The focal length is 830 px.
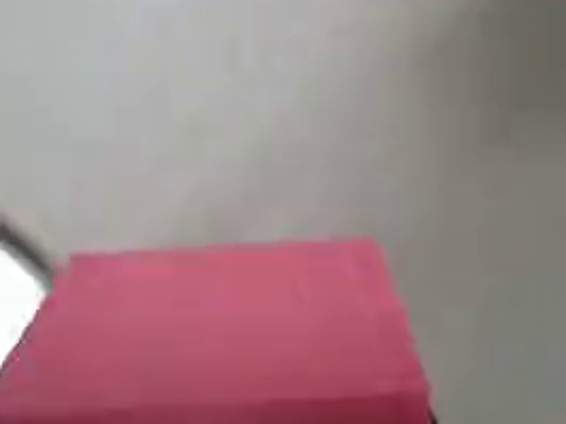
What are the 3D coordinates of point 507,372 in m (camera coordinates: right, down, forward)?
(0.090, 0.064, 0.334)

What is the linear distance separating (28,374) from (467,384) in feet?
0.81

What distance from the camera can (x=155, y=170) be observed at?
0.33 metres

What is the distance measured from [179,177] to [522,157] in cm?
13.1

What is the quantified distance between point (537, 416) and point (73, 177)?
0.697ft

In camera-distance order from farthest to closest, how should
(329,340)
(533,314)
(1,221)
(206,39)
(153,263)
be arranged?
(1,221), (533,314), (206,39), (153,263), (329,340)

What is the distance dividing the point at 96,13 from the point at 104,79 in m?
0.03

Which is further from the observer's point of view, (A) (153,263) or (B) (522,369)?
(B) (522,369)

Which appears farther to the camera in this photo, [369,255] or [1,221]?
[1,221]

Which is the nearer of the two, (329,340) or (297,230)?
(329,340)

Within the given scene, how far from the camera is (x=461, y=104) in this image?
29.4 cm

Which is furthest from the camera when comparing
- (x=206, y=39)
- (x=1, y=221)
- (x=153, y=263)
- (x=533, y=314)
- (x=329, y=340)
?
(x=1, y=221)

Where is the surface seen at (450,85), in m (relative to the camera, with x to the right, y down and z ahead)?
(0.060, -0.045, 0.292)

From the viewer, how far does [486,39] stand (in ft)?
0.93

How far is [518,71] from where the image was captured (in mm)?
285

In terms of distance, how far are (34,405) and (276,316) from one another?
0.04 meters

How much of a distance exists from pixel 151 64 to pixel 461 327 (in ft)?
0.52

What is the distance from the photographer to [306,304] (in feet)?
0.47

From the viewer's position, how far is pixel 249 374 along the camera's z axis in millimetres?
123

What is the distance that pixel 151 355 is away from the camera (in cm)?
12.9

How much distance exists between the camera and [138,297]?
149 millimetres

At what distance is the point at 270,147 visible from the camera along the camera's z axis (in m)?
0.32

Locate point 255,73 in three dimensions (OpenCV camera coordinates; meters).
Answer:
(-0.010, -0.052, 0.304)
